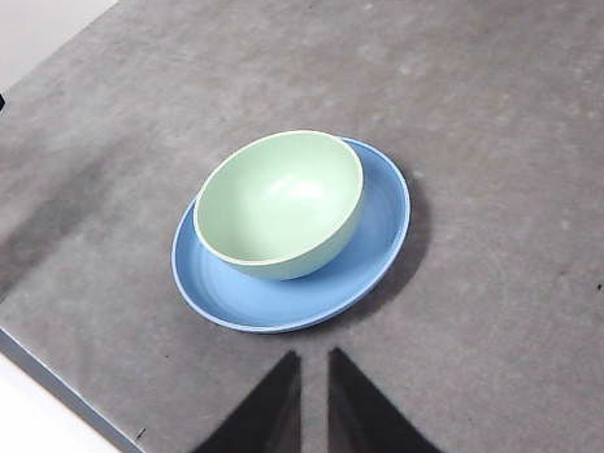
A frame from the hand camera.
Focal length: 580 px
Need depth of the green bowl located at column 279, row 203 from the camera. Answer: 495 mm.
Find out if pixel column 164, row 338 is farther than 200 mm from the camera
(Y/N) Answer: Y.
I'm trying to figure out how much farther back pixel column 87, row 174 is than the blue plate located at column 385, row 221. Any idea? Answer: 170 mm.
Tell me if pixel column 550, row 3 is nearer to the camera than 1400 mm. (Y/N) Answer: Y.
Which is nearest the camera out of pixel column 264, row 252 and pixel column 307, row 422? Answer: Pixel column 307, row 422.
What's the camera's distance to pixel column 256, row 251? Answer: 468 mm.
